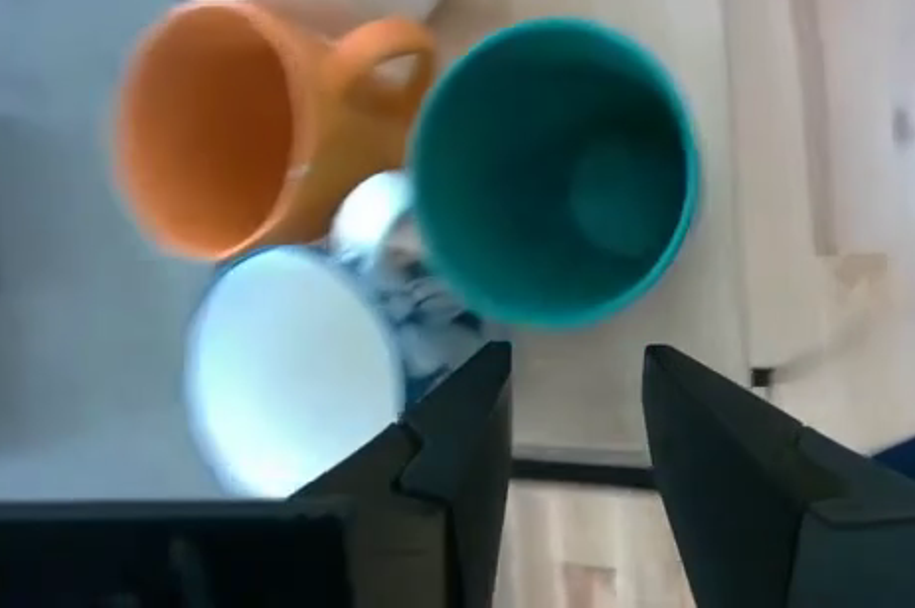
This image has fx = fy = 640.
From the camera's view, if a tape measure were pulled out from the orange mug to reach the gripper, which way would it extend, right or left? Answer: Right.
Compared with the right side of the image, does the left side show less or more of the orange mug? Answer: More.
